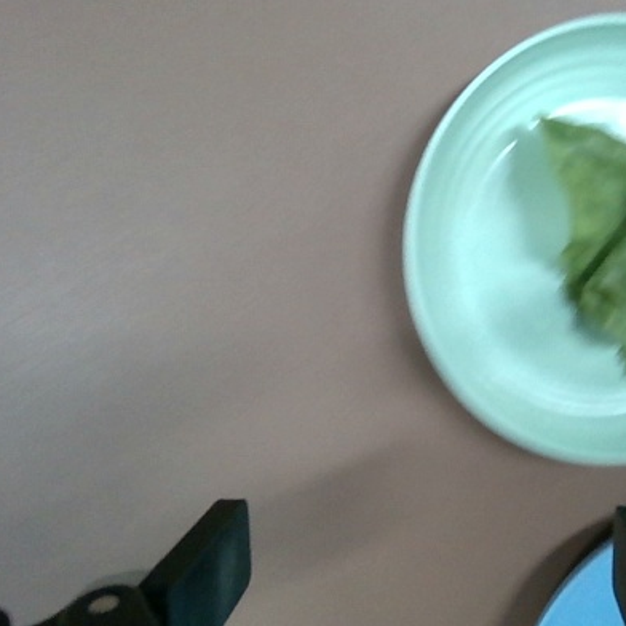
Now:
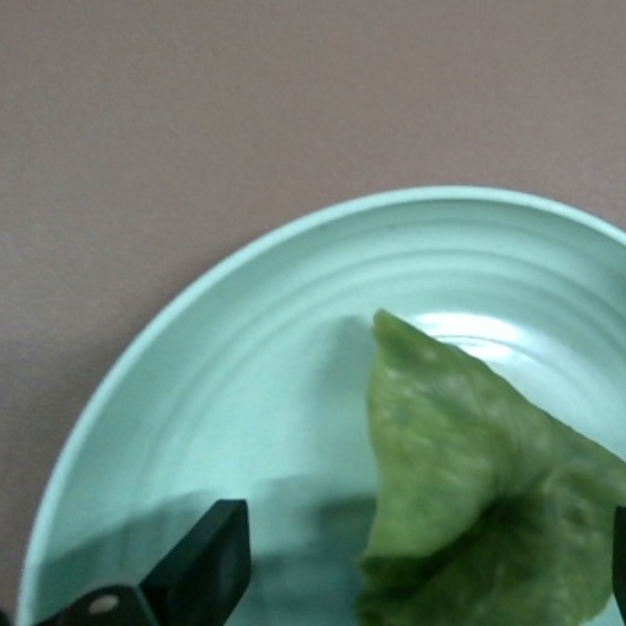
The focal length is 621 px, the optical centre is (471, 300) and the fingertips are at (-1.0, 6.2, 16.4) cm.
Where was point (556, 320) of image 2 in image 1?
out of view
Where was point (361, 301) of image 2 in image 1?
[524, 111]
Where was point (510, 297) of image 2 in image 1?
[610, 83]
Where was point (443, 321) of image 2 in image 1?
[573, 109]
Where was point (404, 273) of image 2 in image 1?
[543, 88]
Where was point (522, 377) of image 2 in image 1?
out of view
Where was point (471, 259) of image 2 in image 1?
[580, 67]
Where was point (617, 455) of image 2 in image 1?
out of view
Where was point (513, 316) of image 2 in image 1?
[615, 94]
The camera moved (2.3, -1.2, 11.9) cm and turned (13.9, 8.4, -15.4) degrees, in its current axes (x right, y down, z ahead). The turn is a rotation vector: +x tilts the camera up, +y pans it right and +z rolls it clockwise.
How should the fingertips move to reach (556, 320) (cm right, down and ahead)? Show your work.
Match in image 1: out of view, so can't triangulate
Depth ≈ 18.1 cm
Right of the camera = (x − centre x) × depth ÷ focal length = (556 − 471) × 18.1 ÷ 621 = 2.5 cm
Down from the camera = (y − centre y) × depth ÷ focal length = (320 − 300) × 18.1 ÷ 621 = 0.6 cm
Offset = (right, down, depth) − fingertips = (2.5, 0.6, 18.1) − (-1.0, 6.2, 16.4) = (3.5, -5.6, 1.7) cm
If I closed now, would that point be between the fingertips? no
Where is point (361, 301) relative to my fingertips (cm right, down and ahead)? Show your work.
Match in image 1: (524, 111)
Lens distortion: small
Without the rotation = (524, 111) rotated by (-13.9, -8.4, 15.4) degrees = (460, 274)
Shift in x = 460 − 361 = 99 px
Pixels from centre = 460 − 471 = -11 px
Depth = (focal length × move right − pixels from centre × move ahead) ÷ shift = (621 × 2.3 − (-11) × 11.9) ÷ 99 = (1428.3 − (-130.9)) ÷ 99 = 1559.2 ÷ 99 = 15.7 cm
Right of the camera = (x − centre x) × depth ÷ focal length = (361 − 471) × 15.7 ÷ 621 = -2.8 cm
Down from the camera = (y − centre y) × depth ÷ focal length = (301 − 300) × 15.7 ÷ 621 = 0.0 cm
Offset = (right, down, depth) − fingertips = (-2.8, 0.0, 15.7) − (-1.0, 6.2, 16.4) = (-1.8, -6.2, -0.7) cm
If I closed now, would that point be between the fingertips? no
